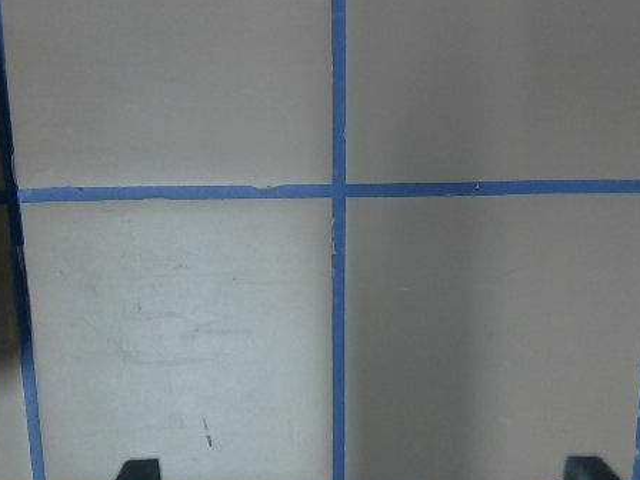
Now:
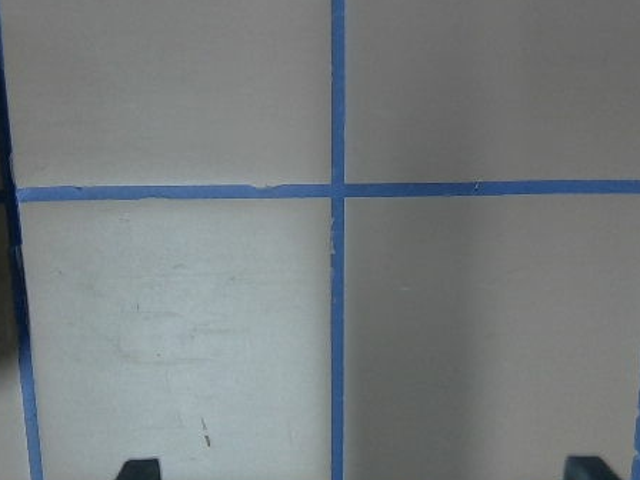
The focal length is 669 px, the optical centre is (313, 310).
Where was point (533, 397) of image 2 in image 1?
[534, 397]
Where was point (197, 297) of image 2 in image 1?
[199, 298]
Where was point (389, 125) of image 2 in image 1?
[390, 125]
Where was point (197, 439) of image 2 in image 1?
[199, 439]
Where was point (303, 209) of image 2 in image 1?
[304, 209]
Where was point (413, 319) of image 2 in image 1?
[414, 319]
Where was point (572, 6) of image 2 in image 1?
[572, 6]
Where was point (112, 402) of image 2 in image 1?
[113, 402]
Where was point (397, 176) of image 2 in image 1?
[398, 176]
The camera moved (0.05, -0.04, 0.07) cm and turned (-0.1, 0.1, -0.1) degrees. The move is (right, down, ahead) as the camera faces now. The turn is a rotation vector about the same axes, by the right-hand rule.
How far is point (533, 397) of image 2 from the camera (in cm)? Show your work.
Match in image 1: (534, 397)
Lens distortion: small
Corrected for the turn = (534, 397) rotated by (0.1, -0.1, 0.1) degrees = (533, 396)
Parallax in y = 396 − 397 = -1 px, too small to triangulate
Estimated depth ≈ 52.0 cm
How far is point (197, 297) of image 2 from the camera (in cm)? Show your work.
Match in image 1: (199, 298)
Lens distortion: small
Corrected for the turn = (199, 298) rotated by (0.1, -0.1, 0.1) degrees = (198, 297)
Parallax in x = 198 − 197 = 1 px, too small to triangulate
Estimated depth ≈ 50.5 cm
